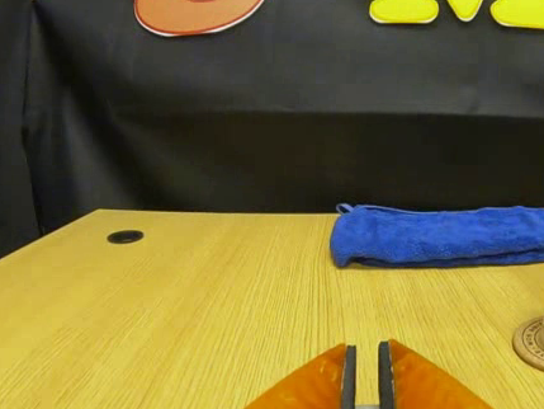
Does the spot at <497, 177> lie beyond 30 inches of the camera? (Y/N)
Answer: N
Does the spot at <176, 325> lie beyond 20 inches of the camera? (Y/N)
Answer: N
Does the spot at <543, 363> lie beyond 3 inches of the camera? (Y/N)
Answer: Y
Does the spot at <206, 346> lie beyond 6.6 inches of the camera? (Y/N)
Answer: Y
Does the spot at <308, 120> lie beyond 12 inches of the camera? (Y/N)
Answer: Y
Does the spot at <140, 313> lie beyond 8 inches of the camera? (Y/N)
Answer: Y
